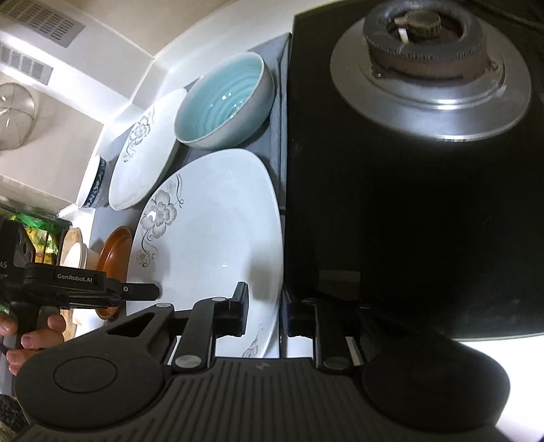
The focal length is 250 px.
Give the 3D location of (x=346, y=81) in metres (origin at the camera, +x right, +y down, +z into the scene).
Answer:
(0.075, -0.130, 0.194)

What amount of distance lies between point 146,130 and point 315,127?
0.339 meters

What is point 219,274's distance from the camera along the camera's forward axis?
20.0 cm

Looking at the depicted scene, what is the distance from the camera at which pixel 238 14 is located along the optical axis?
350 mm

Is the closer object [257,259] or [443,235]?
[443,235]

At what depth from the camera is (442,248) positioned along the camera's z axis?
12.5 cm

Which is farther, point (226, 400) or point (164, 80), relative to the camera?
point (164, 80)

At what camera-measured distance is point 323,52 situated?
0.733 feet

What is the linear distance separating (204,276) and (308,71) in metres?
0.228

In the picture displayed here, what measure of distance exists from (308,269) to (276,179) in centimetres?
7.8

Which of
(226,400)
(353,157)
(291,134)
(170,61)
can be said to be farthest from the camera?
(170,61)

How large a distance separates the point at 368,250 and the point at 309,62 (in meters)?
0.209

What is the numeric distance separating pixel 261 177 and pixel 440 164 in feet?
0.427

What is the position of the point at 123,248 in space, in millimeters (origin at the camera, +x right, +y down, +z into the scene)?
(-215, 35, 346)

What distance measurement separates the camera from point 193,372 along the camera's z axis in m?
0.052

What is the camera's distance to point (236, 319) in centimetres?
9.4

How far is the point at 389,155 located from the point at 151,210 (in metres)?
0.253

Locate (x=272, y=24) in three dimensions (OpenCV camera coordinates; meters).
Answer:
(0.013, -0.316, 0.306)

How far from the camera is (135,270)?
271 mm

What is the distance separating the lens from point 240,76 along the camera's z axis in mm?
247

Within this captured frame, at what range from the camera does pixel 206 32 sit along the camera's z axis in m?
0.396

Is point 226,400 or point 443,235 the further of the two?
point 443,235

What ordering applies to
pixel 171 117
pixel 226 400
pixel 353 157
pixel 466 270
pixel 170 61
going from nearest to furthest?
1. pixel 226 400
2. pixel 466 270
3. pixel 353 157
4. pixel 171 117
5. pixel 170 61
